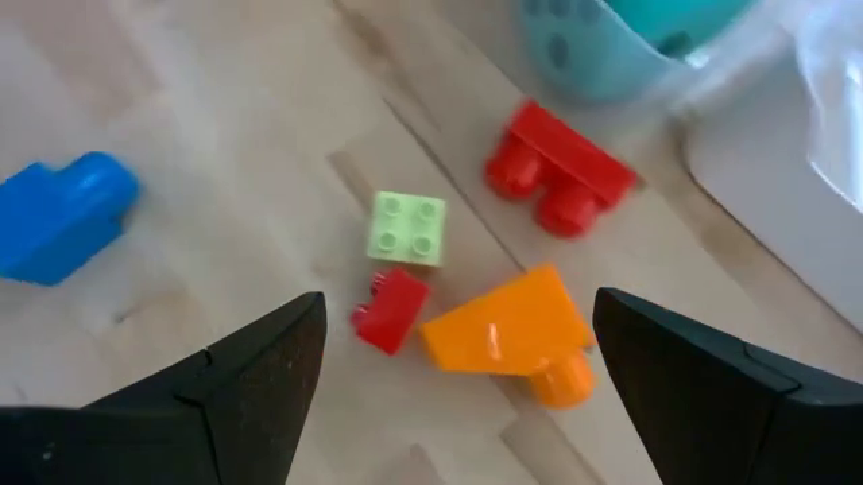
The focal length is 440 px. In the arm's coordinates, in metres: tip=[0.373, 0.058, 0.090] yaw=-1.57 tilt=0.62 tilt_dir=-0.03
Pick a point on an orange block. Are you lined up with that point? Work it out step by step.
Orange block: pixel (504, 332)
Going straight down, the gripper lands at: (453, 331)
Error right in the picture ≈ 0.021 m
Error up in the picture ≈ 0.000 m
Picture right, in the arm's axes = (cos(yaw), sin(yaw)) = (cos(-1.57), sin(-1.57)) = (0.001, -1.000)
Picture up, in the arm's axes = (-sin(yaw), cos(yaw)) = (1.000, 0.001)
Move = error right * picture right + error up * picture up = 0.021 * (0.001, -1.000) + 0.000 * (1.000, 0.001) = (0.000, -0.021) m
Target = tip + move = (0.373, 0.058) + (0.000, -0.021) = (0.373, 0.037) m
Length of the move = sqrt(0.000^2 + (-0.021)^2) = 0.021 m
Lined up (within 0.02 m)? 0.021 >= 0.02, so no
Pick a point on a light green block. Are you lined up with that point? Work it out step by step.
Light green block: pixel (407, 227)
Going straight down, the gripper lands at: (453, 331)
Error right in the picture ≈ -0.019 m
Error up in the picture ≈ 0.046 m
Picture right, in the arm's axes = (cos(yaw), sin(yaw)) = (cos(-1.57), sin(-1.57)) = (0.001, -1.000)
Picture up, in the arm's axes = (-sin(yaw), cos(yaw)) = (1.000, 0.001)
Move = error right * picture right + error up * picture up = -0.019 * (0.001, -1.000) + 0.046 * (1.000, 0.001) = (0.046, 0.019) m
Target = tip + move = (0.373, 0.058) + (0.046, 0.019) = (0.419, 0.077) m
Length of the move = sqrt(0.046^2 + 0.019^2) = 0.050 m
Lined up (within 0.02 m)? 0.050 >= 0.02, so no
